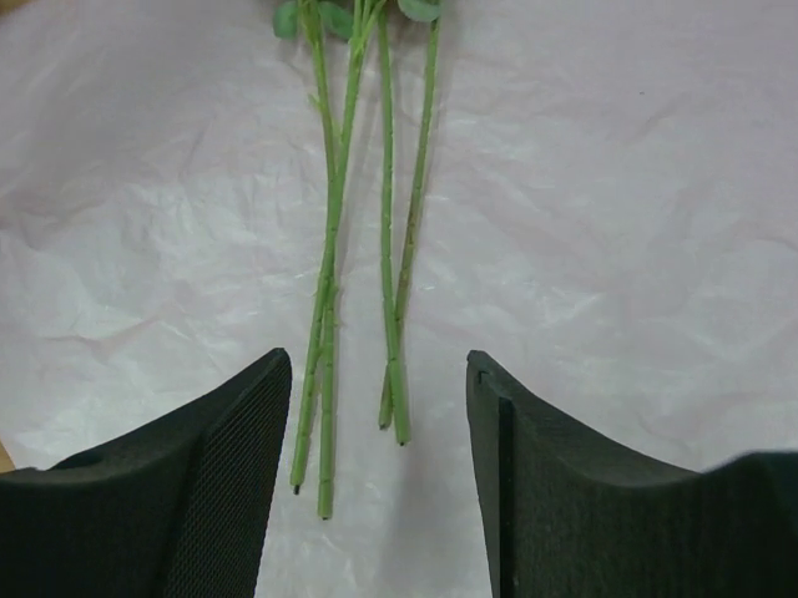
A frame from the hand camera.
| range to the tall green rose stem at column 392, row 408 from gripper tips | 10 cm |
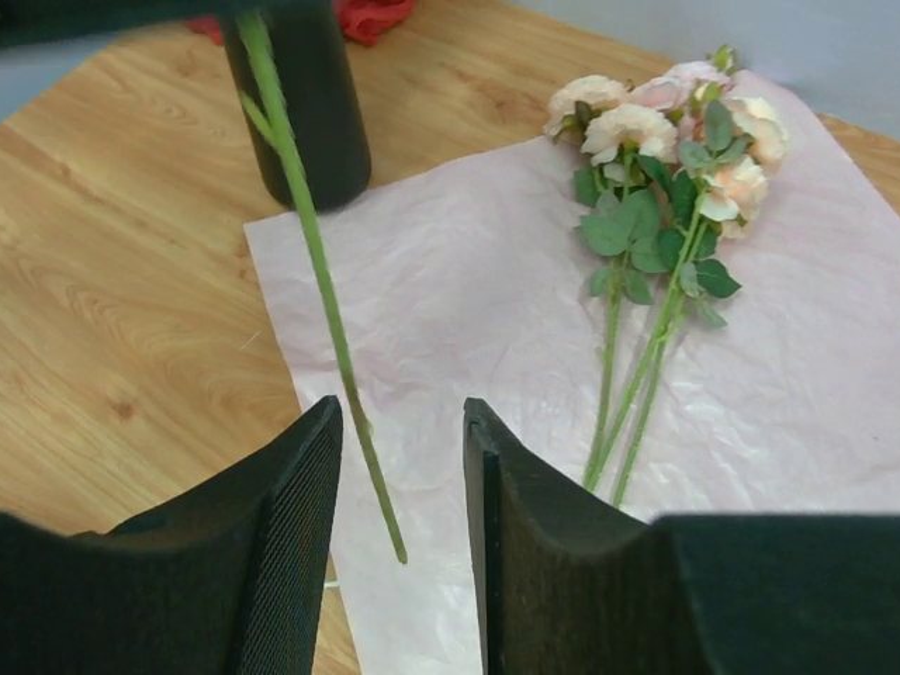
| range to the bouquet at column 684, row 144 from gripper tips | 43 cm |
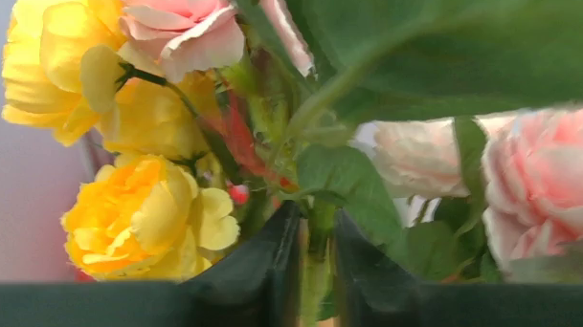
| range to the bouquet from gripper tips | 7 cm |
